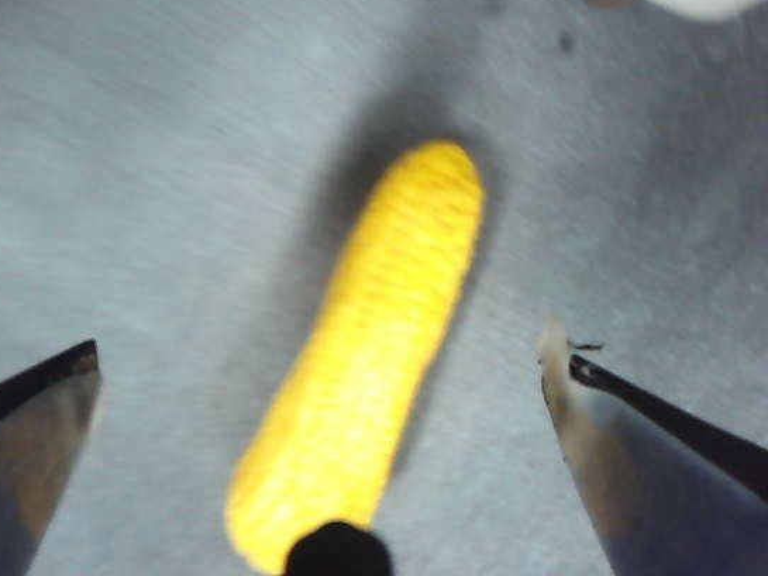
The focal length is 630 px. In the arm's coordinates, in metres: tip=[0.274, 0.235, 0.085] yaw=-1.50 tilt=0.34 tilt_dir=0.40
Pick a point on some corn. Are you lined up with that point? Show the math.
Corn: at (314, 466)
Where the gripper would land: (345, 320)
Error right in the image ≈ -0.007 m
Error up in the image ≈ -0.041 m
Image right, in the arm's axes = (cos(yaw), sin(yaw)) = (cos(-1.50), sin(-1.50)) = (0.071, -0.997)
Image up, in the arm's axes = (-sin(yaw), cos(yaw)) = (0.997, 0.071)
Move = error right · image right + error up · image up = -0.007 · (0.071, -0.997) + (-0.041) · (0.997, 0.071) = (-0.041, 0.004) m
Goal = tip + move = (0.274, 0.235) + (-0.041, 0.004) = (0.233, 0.239) m
Length of the move = √((-0.041)² + 0.004²) = 0.041 m
Lined up (within 0.02 m)? 0.041 ≥ 0.02, so no
